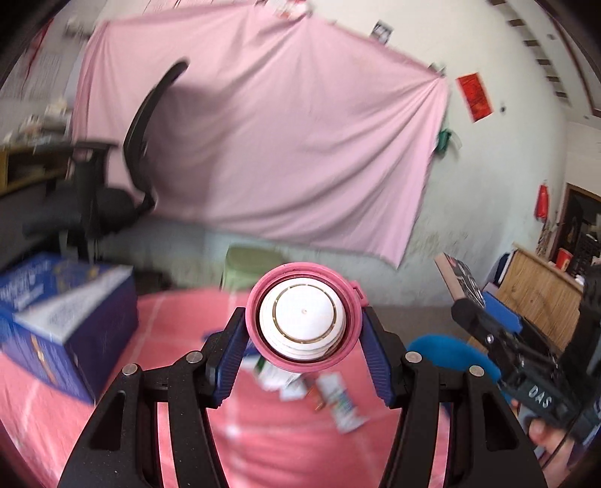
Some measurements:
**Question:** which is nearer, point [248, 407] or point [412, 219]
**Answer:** Point [248, 407].

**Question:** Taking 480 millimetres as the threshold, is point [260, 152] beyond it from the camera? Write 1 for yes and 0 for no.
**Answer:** 1

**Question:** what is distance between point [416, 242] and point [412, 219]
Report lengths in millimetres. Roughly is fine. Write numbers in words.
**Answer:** Two hundred sixty-three millimetres.

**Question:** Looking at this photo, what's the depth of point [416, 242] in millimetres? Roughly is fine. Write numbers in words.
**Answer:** One thousand two hundred ninety-eight millimetres.

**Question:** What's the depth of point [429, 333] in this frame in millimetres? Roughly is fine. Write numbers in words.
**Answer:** One thousand two hundred forty-nine millimetres.

